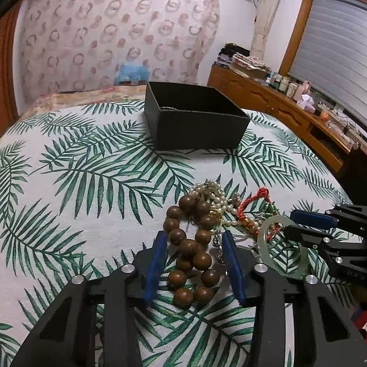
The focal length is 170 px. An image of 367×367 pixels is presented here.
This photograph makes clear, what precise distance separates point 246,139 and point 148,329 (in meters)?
0.302

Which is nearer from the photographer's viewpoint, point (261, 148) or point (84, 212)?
point (84, 212)

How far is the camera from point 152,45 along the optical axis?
4.868 ft

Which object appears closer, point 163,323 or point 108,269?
point 163,323

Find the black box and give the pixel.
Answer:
(195, 124)

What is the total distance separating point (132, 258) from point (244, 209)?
12.3 centimetres

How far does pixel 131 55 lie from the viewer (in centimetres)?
149.8

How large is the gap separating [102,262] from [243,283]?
104 millimetres

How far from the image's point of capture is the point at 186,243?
117 millimetres

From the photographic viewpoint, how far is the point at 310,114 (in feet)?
3.288

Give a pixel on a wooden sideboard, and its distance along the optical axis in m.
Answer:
(294, 113), 1.056 m

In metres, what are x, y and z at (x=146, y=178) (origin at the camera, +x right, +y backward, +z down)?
(-0.039, -0.182, -0.005)

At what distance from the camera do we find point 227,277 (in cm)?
12.4

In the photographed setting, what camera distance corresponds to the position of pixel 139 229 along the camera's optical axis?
0.142 metres

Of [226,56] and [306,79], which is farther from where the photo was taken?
[226,56]

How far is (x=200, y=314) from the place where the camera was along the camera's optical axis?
10.1 cm

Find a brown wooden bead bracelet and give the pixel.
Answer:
(192,254)

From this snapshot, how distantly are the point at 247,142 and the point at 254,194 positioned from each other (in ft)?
0.395

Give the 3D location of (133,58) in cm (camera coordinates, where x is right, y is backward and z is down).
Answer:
(-57.9, -153.1, -140.5)

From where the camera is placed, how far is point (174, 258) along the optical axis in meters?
0.130
